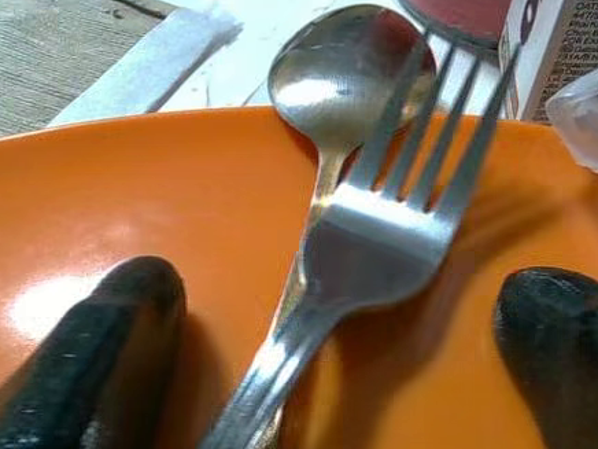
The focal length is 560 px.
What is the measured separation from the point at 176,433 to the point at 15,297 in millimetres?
45

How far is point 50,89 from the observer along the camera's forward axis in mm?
165

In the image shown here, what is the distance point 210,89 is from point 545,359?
0.397 ft

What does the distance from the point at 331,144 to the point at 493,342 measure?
54mm

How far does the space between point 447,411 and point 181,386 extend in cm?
4.5

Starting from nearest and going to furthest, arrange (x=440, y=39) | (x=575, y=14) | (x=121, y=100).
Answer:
(x=575, y=14) → (x=121, y=100) → (x=440, y=39)

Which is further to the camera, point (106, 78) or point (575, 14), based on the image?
point (106, 78)

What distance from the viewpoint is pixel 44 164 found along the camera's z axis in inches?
4.88

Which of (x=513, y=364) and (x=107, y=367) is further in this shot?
(x=513, y=364)

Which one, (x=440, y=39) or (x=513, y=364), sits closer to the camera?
(x=513, y=364)

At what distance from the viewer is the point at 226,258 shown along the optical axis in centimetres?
11.3

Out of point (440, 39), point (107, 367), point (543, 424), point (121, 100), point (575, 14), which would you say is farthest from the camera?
point (440, 39)

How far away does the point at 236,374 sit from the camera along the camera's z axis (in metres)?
0.097

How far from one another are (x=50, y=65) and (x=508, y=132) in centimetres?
13.7

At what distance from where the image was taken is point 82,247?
114mm

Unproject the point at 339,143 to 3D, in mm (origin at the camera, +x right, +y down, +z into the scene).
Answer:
(9, -18, 124)

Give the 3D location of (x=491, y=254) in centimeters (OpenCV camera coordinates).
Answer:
(3.8, 0.6, 11.1)

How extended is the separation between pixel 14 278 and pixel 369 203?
7.2cm

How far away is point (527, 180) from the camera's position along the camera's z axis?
0.119 m

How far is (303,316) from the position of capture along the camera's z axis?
3.70 inches

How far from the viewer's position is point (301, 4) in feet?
0.667

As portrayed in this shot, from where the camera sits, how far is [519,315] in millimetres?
93

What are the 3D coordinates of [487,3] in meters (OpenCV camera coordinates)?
(0.056, -0.066, 0.167)
